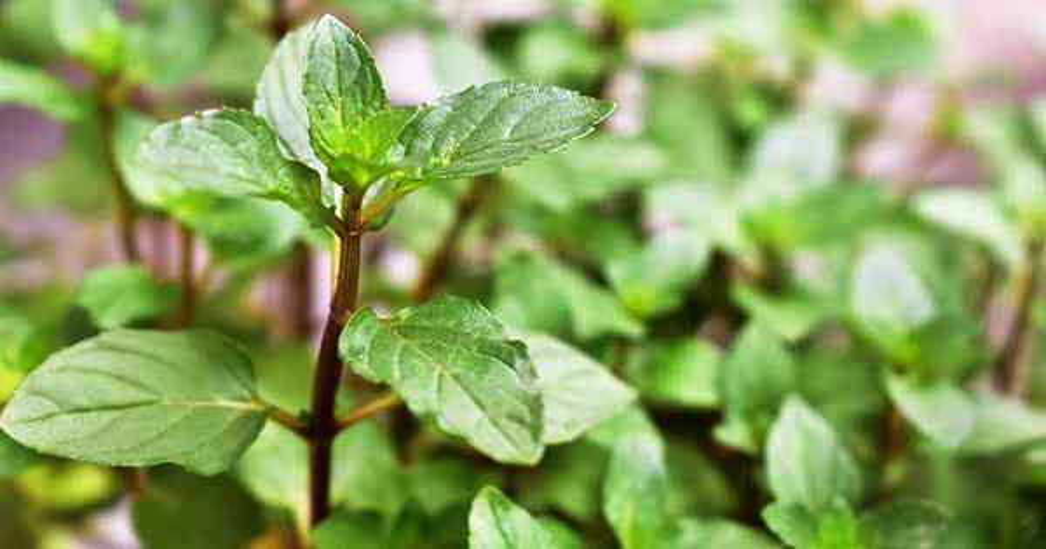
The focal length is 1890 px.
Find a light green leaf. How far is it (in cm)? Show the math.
Position in the image: (495, 129)
Edge pixels: (407, 150), (611, 103)
Apparent size = sqrt((611 - 407)**2 + (150 - 103)**2) = 209 px
Physical size ~ 3.6 cm
Depth = focal length * physical size / apparent size = 1890 * 3.6 / 209 = 32.6 cm
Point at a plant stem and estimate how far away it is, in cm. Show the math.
Position in the image: (333, 365)
Edge pixels: (312, 525), (354, 197)
Apparent size = sqrt((354 - 312)**2 + (525 - 197)**2) = 331 px
Physical size ~ 6.0 cm
Depth = focal length * physical size / apparent size = 1890 * 6.0 / 331 = 34.3 cm
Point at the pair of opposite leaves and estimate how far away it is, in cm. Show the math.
Position in the image: (354, 131)
Edge pixels: (142, 149), (612, 107)
Apparent size = sqrt((612 - 142)**2 + (149 - 107)**2) = 472 px
Physical size ~ 8.2 cm
Depth = focal length * physical size / apparent size = 1890 * 8.2 / 472 = 32.8 cm
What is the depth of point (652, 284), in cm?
44.6
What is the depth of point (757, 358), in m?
0.43
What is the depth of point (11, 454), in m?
0.34
